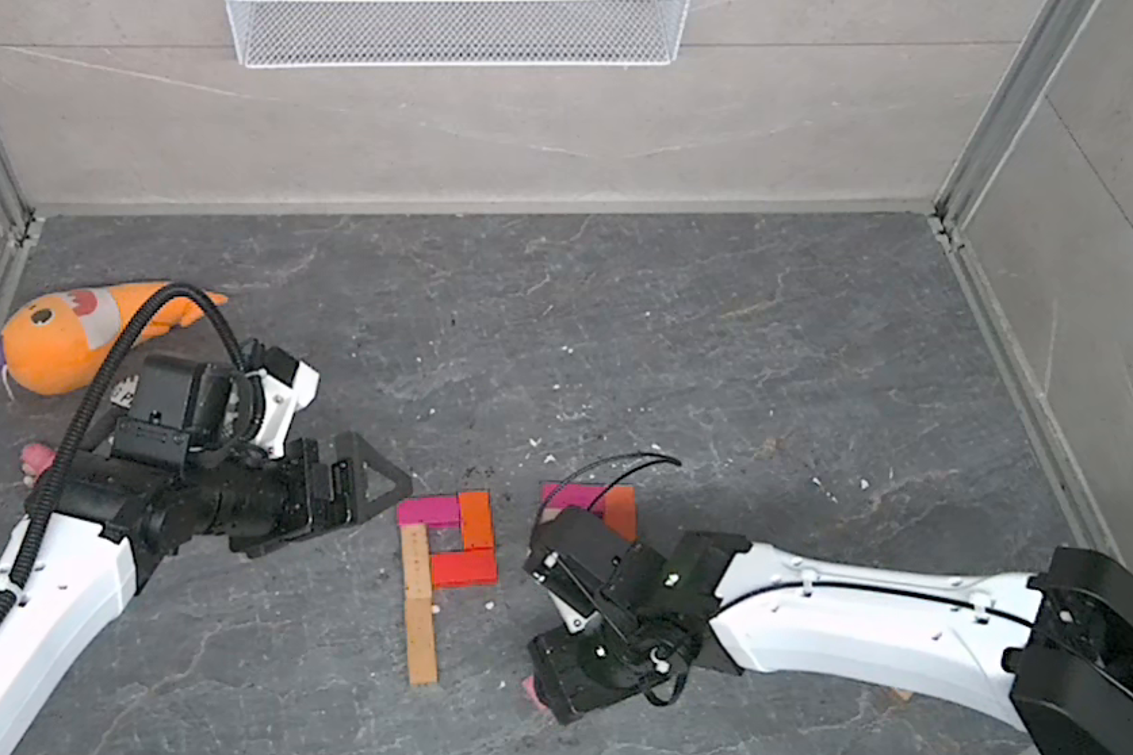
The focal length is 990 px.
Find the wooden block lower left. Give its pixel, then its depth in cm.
(421, 646), 87.6 cm
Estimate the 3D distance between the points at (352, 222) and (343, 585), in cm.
46.7
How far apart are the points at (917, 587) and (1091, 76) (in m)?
0.77
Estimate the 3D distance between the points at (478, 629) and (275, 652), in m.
0.18
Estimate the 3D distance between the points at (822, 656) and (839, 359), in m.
0.60
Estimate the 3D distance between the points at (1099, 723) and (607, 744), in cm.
47.0
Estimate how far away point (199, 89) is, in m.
1.13
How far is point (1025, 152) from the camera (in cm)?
116.1
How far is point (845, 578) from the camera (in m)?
0.56
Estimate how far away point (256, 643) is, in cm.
89.3
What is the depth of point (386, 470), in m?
0.74
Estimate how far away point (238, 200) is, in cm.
126.7
